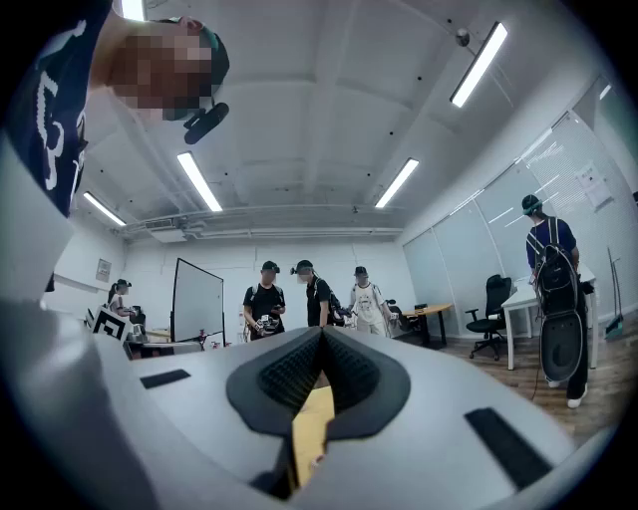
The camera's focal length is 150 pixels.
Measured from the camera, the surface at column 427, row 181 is 3.01 meters away.
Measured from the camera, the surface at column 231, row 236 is 3.26 meters away.
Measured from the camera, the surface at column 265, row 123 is 2.05 meters away.
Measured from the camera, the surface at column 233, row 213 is 3.41 meters away.
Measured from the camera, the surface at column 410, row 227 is 3.81 meters away.
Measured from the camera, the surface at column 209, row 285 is 2.11 meters away.
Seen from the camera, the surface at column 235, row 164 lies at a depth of 2.69 meters.
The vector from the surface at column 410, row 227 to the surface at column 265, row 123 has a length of 4.16 meters.
